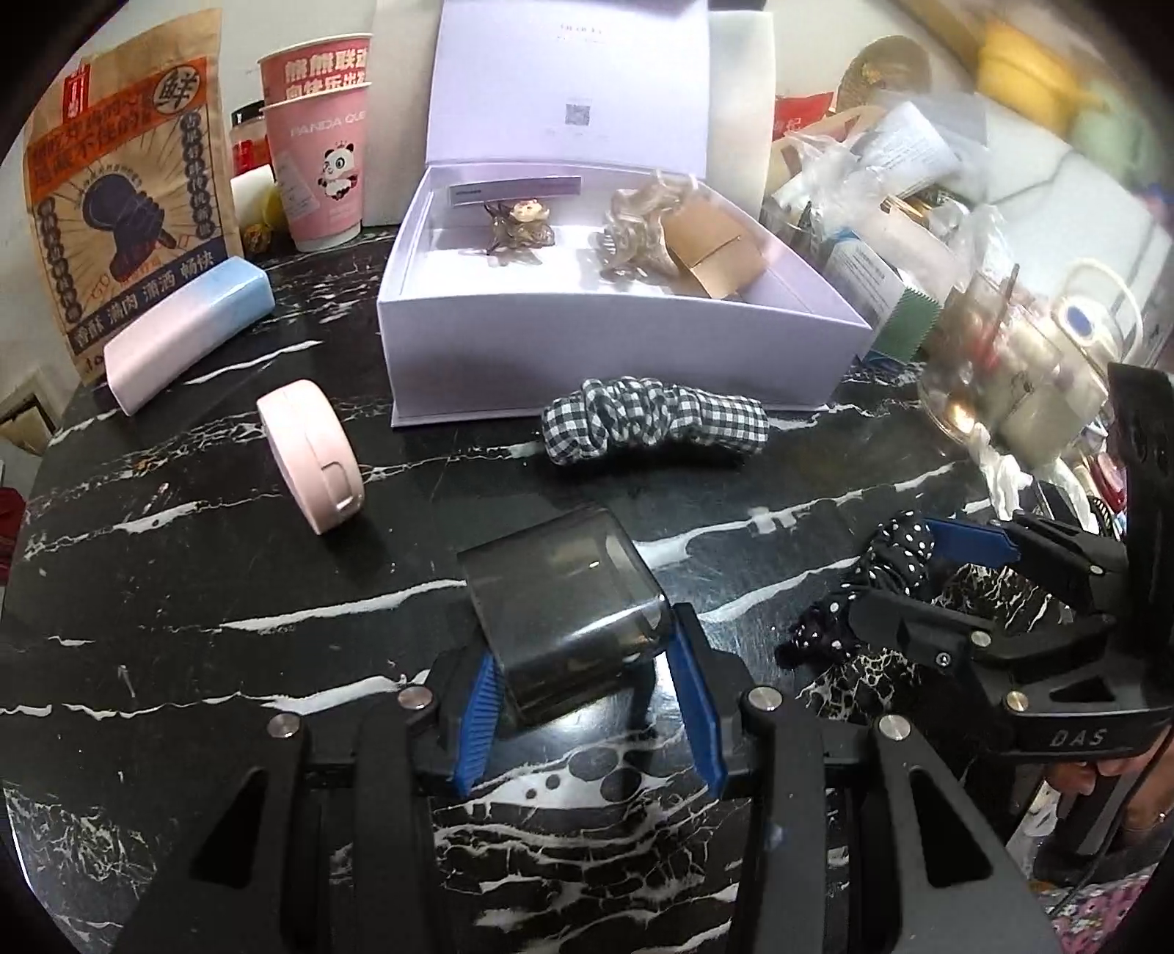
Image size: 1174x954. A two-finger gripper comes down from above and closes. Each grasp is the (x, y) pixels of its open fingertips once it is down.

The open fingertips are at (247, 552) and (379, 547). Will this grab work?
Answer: No

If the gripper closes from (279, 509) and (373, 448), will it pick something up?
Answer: Yes

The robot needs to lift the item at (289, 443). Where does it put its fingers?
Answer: [[271, 507], [379, 445]]

